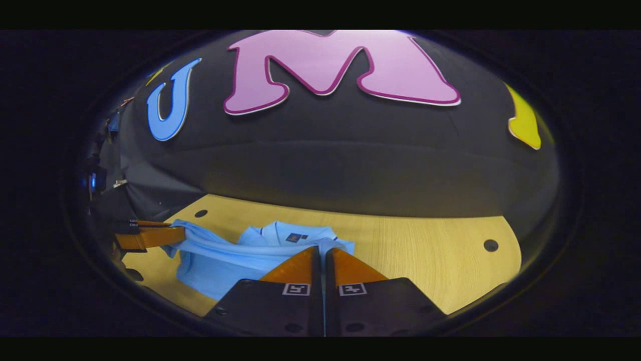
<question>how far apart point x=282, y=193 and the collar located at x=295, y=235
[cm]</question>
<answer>13.0 cm</answer>
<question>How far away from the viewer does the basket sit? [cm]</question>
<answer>No basket in this image</answer>
